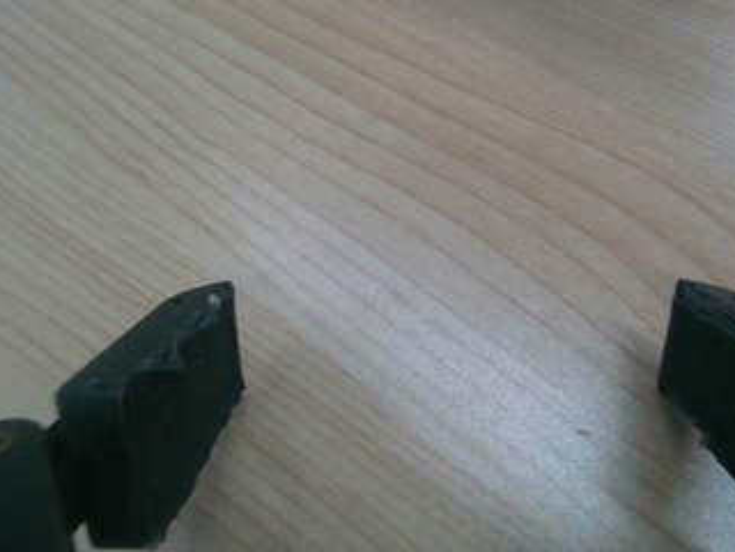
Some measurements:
**From this vantage point, how far off is the spot at pixel (x=488, y=249)?
1: 174 millimetres 2: 116 millimetres**
2

**Can you tell me which is farther away, the spot at pixel (x=635, y=178) or the spot at pixel (x=635, y=33)?
1: the spot at pixel (x=635, y=33) 2: the spot at pixel (x=635, y=178)**
1

**what depth is the spot at pixel (x=573, y=405) at
1: 152 millimetres 2: 62 millimetres 3: 97 millimetres 4: 237 millimetres**
3

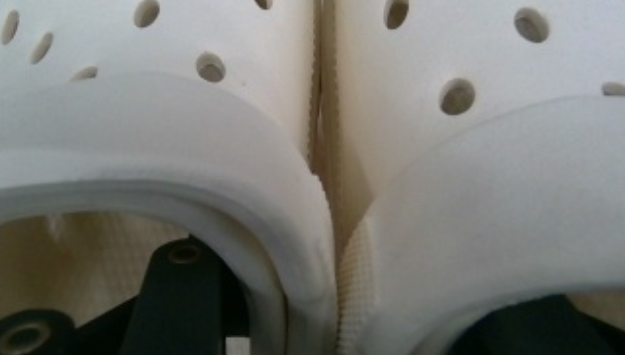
**From this vantage point, how far off is the spot at pixel (x=209, y=71)?
1: 138 millimetres 2: 78 millimetres 3: 25 millimetres 4: 44 millimetres**
2

**Can you tell me which is farther away, the spot at pixel (x=300, y=14) or the spot at pixel (x=82, y=233)?
1: the spot at pixel (x=82, y=233) 2: the spot at pixel (x=300, y=14)**
1

**what depth is the spot at pixel (x=250, y=55) at
1: 41 millimetres 2: 21 millimetres 3: 160 millimetres 4: 81 millimetres**
4

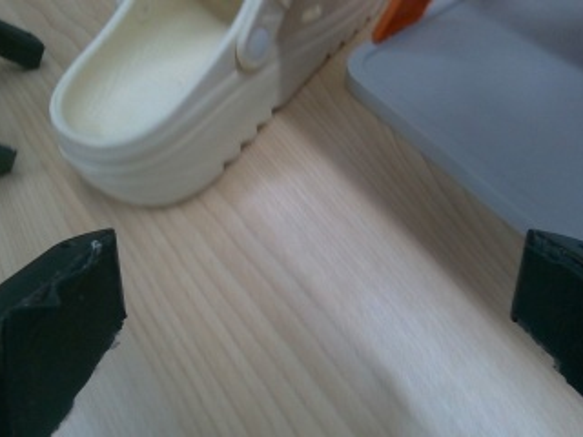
**From this vantage point, how far off is the spot at pixel (x=276, y=135)?
1: 233 millimetres 2: 29 millimetres 3: 57 millimetres 4: 116 millimetres**
1

**Can you tell me which is farther away, the spot at pixel (x=427, y=401) or the spot at pixel (x=327, y=264)?
1: the spot at pixel (x=327, y=264) 2: the spot at pixel (x=427, y=401)**
1

**what depth is the spot at pixel (x=357, y=363) at
1: 353 millimetres 2: 82 millimetres 3: 39 millimetres 4: 170 millimetres**
4

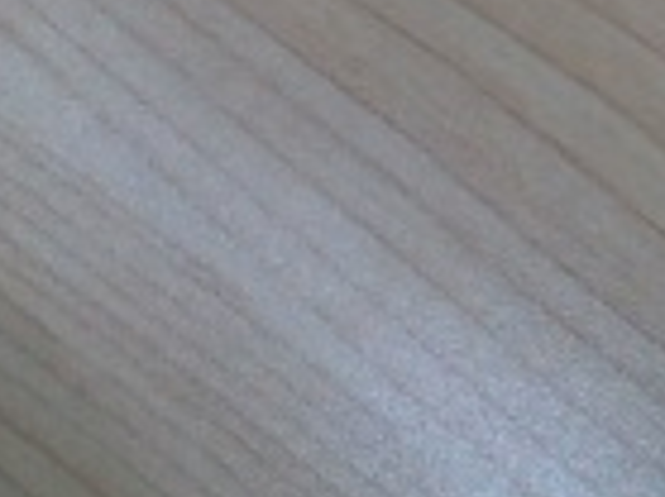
**From this vantage point, how far off is the spot at pixel (x=619, y=408)?
1: 102 millimetres 2: 68 millimetres**
1

**what depth is the spot at pixel (x=432, y=332) at
1: 37 millimetres 2: 105 millimetres 3: 62 millimetres**
2

